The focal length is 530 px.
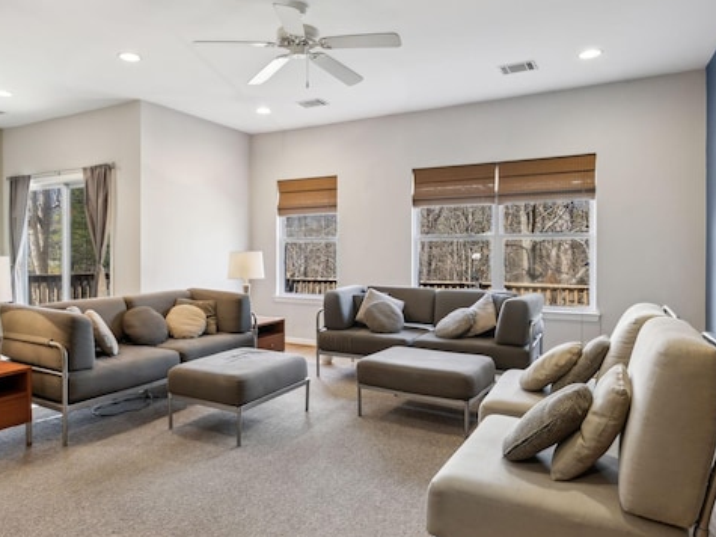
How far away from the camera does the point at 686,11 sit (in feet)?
12.3

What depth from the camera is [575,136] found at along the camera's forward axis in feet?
18.0

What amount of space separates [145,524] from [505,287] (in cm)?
454

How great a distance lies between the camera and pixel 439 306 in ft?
18.1

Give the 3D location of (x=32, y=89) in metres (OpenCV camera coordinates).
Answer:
(-3.35, -1.84, 5.11)

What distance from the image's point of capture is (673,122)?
5101 millimetres

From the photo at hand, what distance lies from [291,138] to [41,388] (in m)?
4.60

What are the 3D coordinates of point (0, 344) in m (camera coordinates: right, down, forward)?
(-2.64, 0.56, 3.72)

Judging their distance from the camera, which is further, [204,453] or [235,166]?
[235,166]

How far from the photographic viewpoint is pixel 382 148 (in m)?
6.50

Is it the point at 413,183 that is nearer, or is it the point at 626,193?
the point at 626,193

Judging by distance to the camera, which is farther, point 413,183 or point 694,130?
point 413,183

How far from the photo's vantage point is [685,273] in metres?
5.14

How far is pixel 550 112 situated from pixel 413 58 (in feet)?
6.16

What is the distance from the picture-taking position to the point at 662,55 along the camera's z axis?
4.58m

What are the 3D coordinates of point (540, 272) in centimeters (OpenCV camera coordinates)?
(196, 3, 586)

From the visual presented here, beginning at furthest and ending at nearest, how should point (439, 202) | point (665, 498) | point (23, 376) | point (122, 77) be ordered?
point (439, 202)
point (122, 77)
point (23, 376)
point (665, 498)

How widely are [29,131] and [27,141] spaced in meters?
0.12

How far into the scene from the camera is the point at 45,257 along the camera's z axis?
6665 mm

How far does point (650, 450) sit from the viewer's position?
5.53ft

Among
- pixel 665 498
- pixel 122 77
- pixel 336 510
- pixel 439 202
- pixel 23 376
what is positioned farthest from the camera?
pixel 439 202

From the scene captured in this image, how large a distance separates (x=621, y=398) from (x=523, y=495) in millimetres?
465

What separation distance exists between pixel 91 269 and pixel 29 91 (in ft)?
7.02
